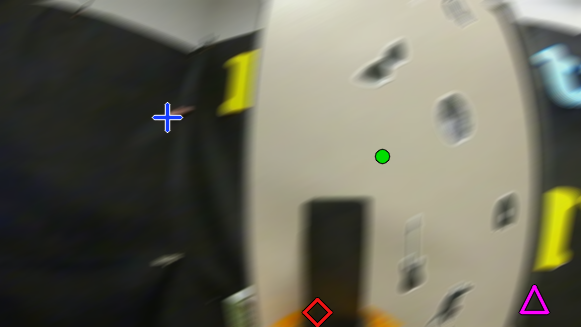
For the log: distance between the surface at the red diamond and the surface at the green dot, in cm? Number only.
11
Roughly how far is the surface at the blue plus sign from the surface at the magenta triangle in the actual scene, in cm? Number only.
152
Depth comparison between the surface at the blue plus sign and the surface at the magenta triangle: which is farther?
surface at the blue plus sign
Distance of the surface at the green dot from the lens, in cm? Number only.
16
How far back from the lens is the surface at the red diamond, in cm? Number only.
11
